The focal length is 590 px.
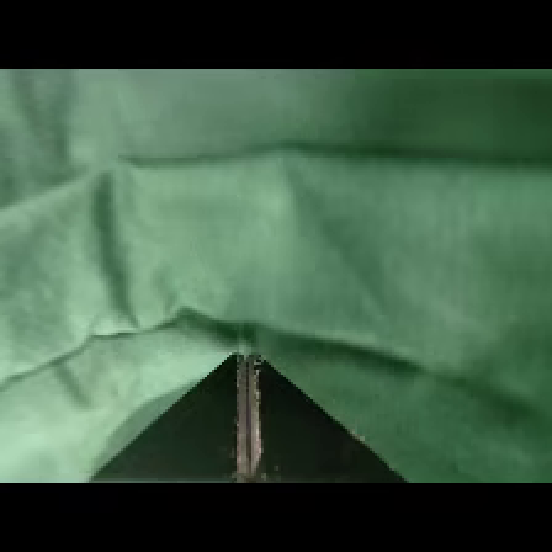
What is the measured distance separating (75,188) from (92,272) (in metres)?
0.026

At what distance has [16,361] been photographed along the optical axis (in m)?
0.176

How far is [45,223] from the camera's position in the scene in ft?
0.556

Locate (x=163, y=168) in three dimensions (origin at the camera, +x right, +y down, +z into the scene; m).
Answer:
(-0.028, -0.035, 0.179)

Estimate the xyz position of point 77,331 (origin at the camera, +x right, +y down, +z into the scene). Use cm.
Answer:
(-5.6, 1.4, 18.5)

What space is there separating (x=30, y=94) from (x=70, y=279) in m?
0.054

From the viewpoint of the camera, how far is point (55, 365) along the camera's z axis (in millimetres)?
185

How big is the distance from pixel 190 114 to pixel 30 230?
57mm

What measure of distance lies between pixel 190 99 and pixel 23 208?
0.187 feet

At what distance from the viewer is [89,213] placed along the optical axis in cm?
17.5

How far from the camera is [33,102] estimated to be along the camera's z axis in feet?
0.512

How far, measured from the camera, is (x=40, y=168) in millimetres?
164

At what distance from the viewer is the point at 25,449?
0.618 ft

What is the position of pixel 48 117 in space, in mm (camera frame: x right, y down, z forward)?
(-56, -46, 160)

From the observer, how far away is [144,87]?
0.559 feet

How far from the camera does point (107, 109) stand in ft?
0.550
